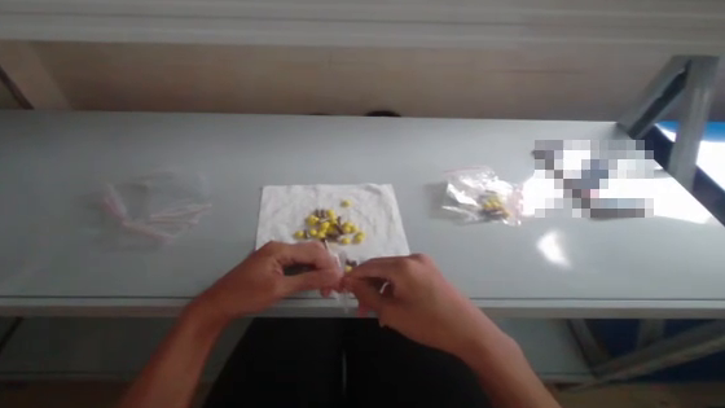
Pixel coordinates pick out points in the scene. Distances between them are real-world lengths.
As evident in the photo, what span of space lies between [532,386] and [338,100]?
29.80 inches

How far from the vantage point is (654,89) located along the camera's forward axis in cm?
65.7

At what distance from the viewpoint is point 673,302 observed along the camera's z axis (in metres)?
0.502

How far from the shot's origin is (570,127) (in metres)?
0.682

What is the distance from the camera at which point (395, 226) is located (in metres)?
0.533

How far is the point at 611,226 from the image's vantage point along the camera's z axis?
568 mm

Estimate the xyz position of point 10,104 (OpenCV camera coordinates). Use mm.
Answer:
(-690, -252, 742)

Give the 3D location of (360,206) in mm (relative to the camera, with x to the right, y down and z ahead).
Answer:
(-3, 1, 551)

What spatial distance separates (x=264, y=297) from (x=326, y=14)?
1.140 feet

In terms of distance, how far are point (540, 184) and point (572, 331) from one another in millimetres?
548

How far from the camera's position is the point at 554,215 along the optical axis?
56.7 cm

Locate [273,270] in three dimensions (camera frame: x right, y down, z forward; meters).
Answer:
(-0.084, 0.078, 0.414)

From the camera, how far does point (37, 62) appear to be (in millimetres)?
726

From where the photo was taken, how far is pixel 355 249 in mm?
505

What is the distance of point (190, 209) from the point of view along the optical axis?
1.715 ft
